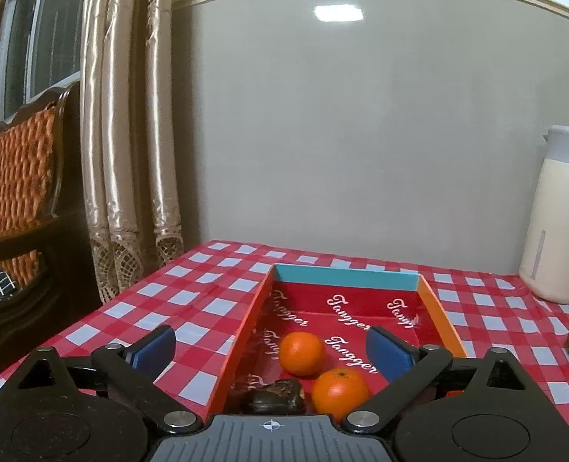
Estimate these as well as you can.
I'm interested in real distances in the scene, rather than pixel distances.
point-to-point distance point (146, 11)–point (57, 262)	56.9 cm
point (102, 171) depth value	52.0 cm
real distance point (439, 206) to point (158, 155)	51.7 cm
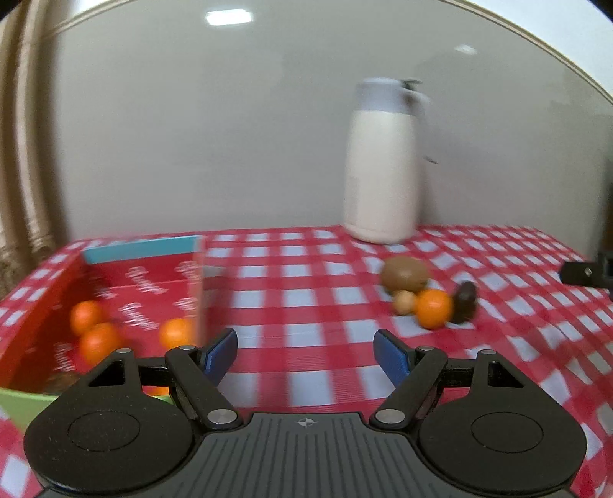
point-to-point distance point (239, 280)–point (366, 55)	45.8 cm
point (316, 123) depth value	47.3 cm
real distance point (227, 185) to point (472, 288)	43.9 cm
